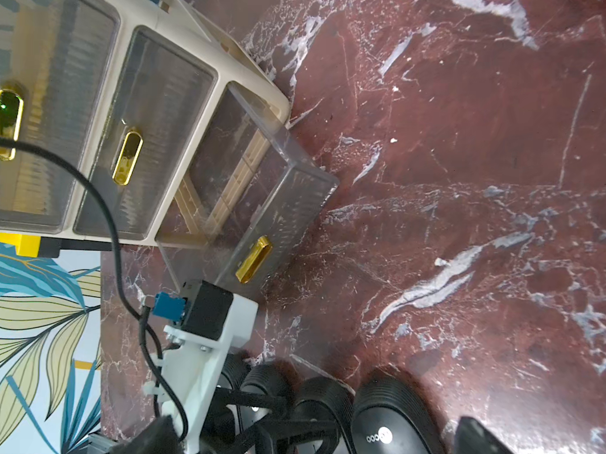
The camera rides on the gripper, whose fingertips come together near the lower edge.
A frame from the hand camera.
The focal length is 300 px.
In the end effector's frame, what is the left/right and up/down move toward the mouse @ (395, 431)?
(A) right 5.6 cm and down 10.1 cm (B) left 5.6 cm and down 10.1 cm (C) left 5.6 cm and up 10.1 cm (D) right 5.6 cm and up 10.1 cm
(A) right 5.6 cm and down 10.1 cm

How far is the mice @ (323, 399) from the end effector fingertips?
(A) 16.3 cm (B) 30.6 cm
(A) 16.3 cm

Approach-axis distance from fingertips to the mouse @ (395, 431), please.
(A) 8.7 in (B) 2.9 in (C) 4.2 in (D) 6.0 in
(B) 2.9 in

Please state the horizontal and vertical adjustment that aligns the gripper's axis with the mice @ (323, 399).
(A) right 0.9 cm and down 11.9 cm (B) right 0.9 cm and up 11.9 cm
(A) right 0.9 cm and down 11.9 cm

